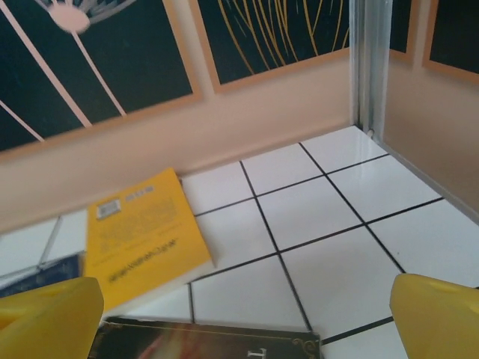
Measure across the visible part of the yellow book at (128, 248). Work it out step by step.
True size ≈ 14.1 cm
Edge pixels: (84, 269), (194, 218)
Apparent size = √((194 - 84)² + (269 - 218)²) = 121 px
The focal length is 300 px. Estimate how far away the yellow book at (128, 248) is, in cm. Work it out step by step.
Distance = focal length · true size / apparent size = 300 · 14.1 / 121 = 35.0 cm
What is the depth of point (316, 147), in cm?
45.7
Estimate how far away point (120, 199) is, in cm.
44.2
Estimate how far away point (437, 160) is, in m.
0.379
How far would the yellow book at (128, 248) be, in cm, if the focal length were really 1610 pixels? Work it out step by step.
Distance = focal length · true size / apparent size = 1610 · 14.1 / 121 = 187.6 cm
